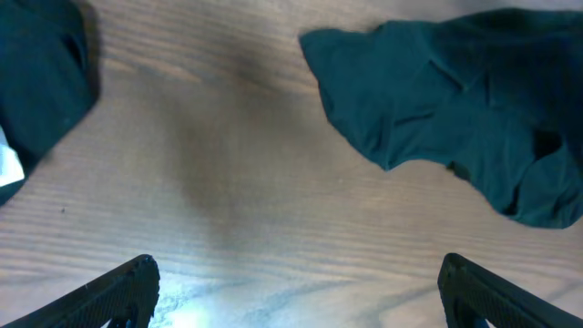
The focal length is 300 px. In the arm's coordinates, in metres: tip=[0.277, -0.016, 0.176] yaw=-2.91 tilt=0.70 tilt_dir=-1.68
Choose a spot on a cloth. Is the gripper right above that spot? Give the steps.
Cloth: pixel (47, 99)
Going straight down, the gripper lands at: (237, 239)
Gap right in the picture ~ -0.152 m
Gap up in the picture ~ 0.107 m
Picture right, in the arm's axes = (cos(yaw), sin(yaw)) = (cos(-2.91), sin(-2.91)) = (-0.973, -0.230)
Picture up, in the arm's axes = (-sin(yaw), cos(yaw)) = (0.230, -0.973)
Move = gap right * picture right + gap up * picture up = -0.152 * (-0.973, -0.230) + 0.107 * (0.230, -0.973) = (0.173, -0.069) m
Target = tip + move = (0.277, -0.016) + (0.173, -0.069) = (0.450, -0.085) m
Length of the move = sqrt(0.173**2 + (-0.069)**2) = 0.186 m
Lined up (within 0.02 m)? 0.186 >= 0.02, so no
